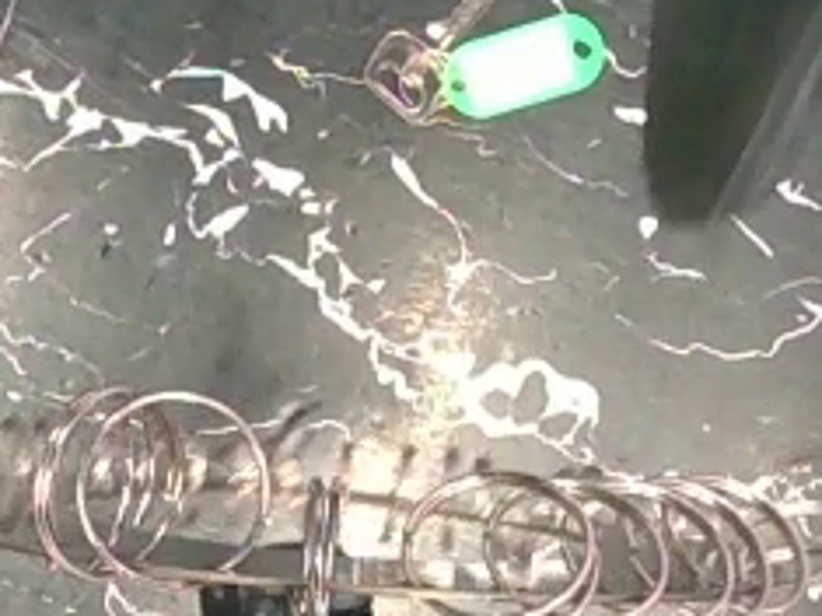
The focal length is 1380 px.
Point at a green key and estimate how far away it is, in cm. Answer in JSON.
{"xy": [526, 64], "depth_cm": 39.8}
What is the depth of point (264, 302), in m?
0.41
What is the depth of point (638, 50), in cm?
40.5
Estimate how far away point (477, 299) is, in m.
0.41
